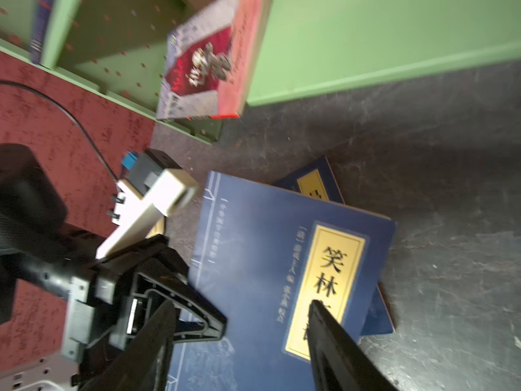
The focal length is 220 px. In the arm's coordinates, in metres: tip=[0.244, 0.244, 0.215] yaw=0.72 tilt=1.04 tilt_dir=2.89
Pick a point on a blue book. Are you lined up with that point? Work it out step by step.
Blue book: pixel (286, 249)
Spot straight below the gripper: (323, 300)
Error right in the image ≈ -0.016 m
Error up in the image ≈ 0.032 m
Image right, in the arm's axes = (cos(yaw), sin(yaw)) = (cos(0.72), sin(0.72)) = (0.752, 0.659)
Image up, in the arm's axes = (-sin(yaw), cos(yaw)) = (-0.659, 0.752)
Move = error right × image right + error up × image up = -0.016 × (0.752, 0.659) + 0.032 × (-0.659, 0.752) = (-0.033, 0.014) m
New position = tip + move = (0.244, 0.244) + (-0.033, 0.014) = (0.211, 0.258) m
Length of the move = √((-0.033)² + 0.014²) = 0.036 m
Lined up (within 0.02 m)? 0.036 ≥ 0.02, so no
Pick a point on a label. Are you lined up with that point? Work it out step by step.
Label: pixel (336, 250)
Spot straight below the gripper: (323, 300)
Error right in the image ≈ 0.014 m
Error up in the image ≈ 0.031 m
Image right, in the arm's axes = (cos(yaw), sin(yaw)) = (cos(0.72), sin(0.72)) = (0.752, 0.659)
Image up, in the arm's axes = (-sin(yaw), cos(yaw)) = (-0.659, 0.752)
Move = error right × image right + error up × image up = 0.014 × (0.752, 0.659) + 0.031 × (-0.659, 0.752) = (-0.010, 0.033) m
New position = tip + move = (0.244, 0.244) + (-0.010, 0.033) = (0.234, 0.277) m
Length of the move = √((-0.010)² + 0.033²) = 0.034 m
Lined up (within 0.02 m)? 0.034 ≥ 0.02, so no
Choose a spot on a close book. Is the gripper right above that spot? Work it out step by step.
Close book: pixel (214, 44)
Spot straight below the gripper: (323, 300)
Error right in the image ≈ -0.086 m
Error up in the image ≈ 0.262 m
Image right, in the arm's axes = (cos(yaw), sin(yaw)) = (cos(0.72), sin(0.72)) = (0.752, 0.659)
Image up, in the arm's axes = (-sin(yaw), cos(yaw)) = (-0.659, 0.752)
Move = error right × image right + error up × image up = -0.086 × (0.752, 0.659) + 0.262 × (-0.659, 0.752) = (-0.237, 0.140) m
New position = tip + move = (0.244, 0.244) + (-0.237, 0.140) = (0.007, 0.384) m
Length of the move = √((-0.237)² + 0.140²) = 0.275 m
Lined up (within 0.02 m)? 0.275 ≥ 0.02, so no
